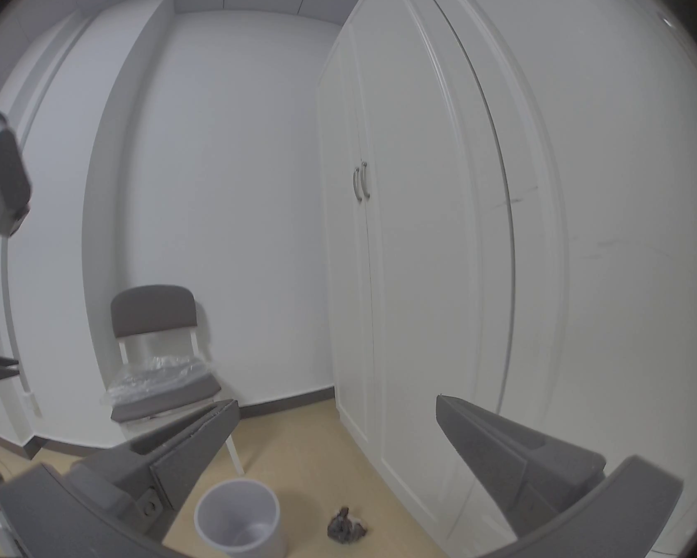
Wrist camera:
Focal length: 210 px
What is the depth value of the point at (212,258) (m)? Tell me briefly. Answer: 0.941 m, roughly.
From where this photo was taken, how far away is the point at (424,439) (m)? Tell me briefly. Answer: 0.426 m or so.
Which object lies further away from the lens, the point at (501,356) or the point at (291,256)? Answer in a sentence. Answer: It would be the point at (291,256).
